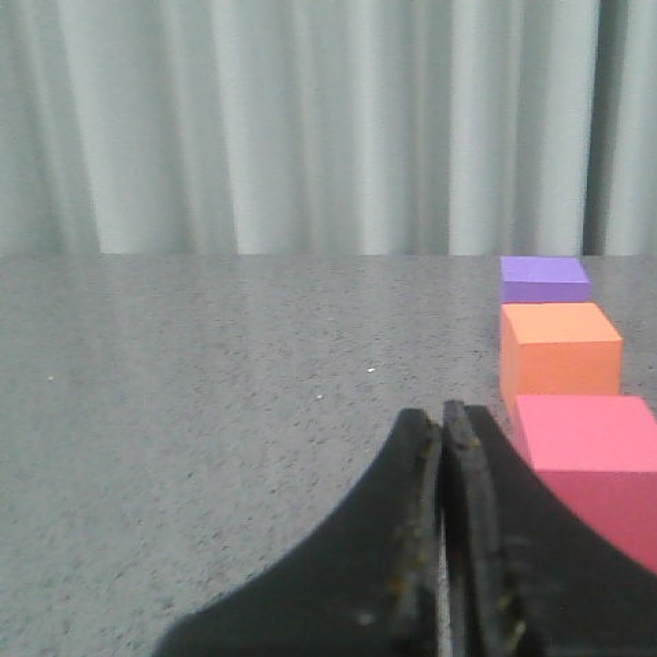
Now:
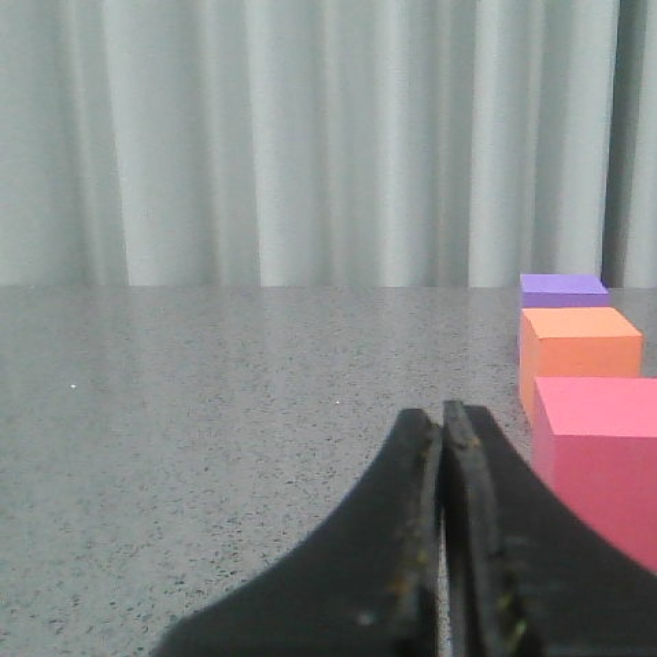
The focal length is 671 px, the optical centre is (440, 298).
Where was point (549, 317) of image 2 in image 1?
[529, 316]
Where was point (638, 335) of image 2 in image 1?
[618, 339]
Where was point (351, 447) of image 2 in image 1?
[335, 450]
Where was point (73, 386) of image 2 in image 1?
[50, 378]
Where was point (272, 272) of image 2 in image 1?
[248, 238]
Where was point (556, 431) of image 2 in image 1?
[536, 462]
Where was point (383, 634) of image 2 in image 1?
on the gripper
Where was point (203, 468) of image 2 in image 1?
[186, 475]
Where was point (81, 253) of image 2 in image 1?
[50, 219]
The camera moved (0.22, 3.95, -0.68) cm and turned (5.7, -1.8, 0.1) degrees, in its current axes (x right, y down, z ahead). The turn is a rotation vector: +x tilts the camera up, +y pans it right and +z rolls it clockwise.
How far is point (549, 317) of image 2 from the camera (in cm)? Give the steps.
Match in image 1: (529, 316)
Lens distortion: small
Corrected for the turn = (529, 316) rotated by (-5.7, 1.8, -0.1) degrees = (551, 383)
Disparity in y = 383 - 317 = 66 px
Pixels from centre = 383 - 298 = 85 px
Depth = (focal length · move down - pixels from centre · move ahead) / disparity = (671 · 3.95 - 85 · (-0.68)) / 66 = (2650.45 - (-57.8)) / 66 = 2708.25 / 66 = 41.0 cm
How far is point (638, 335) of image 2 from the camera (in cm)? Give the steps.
Match in image 1: (618, 339)
Lens distortion: small
Corrected for the turn = (618, 339) rotated by (-5.7, 1.8, -0.1) degrees = (643, 407)
Disparity in y = 407 - 335 = 72 px
Pixels from centre = 407 - 298 = 109 px
Depth = (focal length · move down - pixels from centre · move ahead) / disparity = (671 · 3.95 - 109 · (-0.68)) / 72 = (2650.45 - (-74.12)) / 72 = 2724.57 / 72 = 37.8 cm
